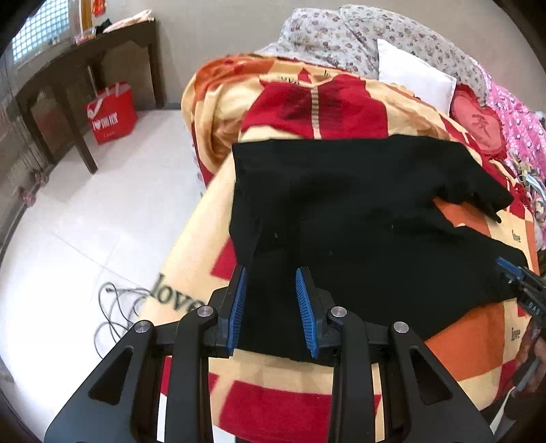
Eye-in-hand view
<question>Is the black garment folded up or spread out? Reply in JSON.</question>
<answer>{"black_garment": "spread out"}</answer>
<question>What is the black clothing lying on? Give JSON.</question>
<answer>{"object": "black clothing", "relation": "on", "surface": "bed with a patterned cover"}</answer>
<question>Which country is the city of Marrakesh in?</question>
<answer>Morocco</answer>
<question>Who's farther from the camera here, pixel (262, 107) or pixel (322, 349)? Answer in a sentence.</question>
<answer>Checking pixel (262, 107) against pixel (322, 349), the farther from the camera turns out to be pixel (262, 107).</answer>
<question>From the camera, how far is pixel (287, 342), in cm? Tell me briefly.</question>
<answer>Pixel (287, 342) is at a depth of 14 cm.</answer>
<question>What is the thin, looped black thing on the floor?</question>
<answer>It looks like a loosely coiled cable.</answer>
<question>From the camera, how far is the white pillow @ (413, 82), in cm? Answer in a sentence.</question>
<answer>From the look of it, the white pillow @ (413, 82) is 53 cm from the camera.</answer>
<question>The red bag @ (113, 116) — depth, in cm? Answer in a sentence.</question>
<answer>From the viewpoint of this photo, the red bag @ (113, 116) is 96 cm away.</answer>
